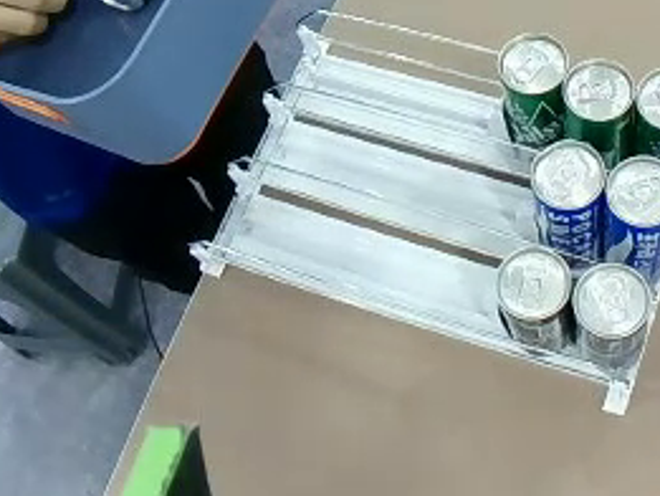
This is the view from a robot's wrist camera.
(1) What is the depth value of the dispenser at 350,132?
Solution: roughly 810 mm
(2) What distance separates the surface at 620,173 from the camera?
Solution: roughly 589 mm
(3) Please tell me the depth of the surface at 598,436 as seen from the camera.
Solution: roughly 674 mm
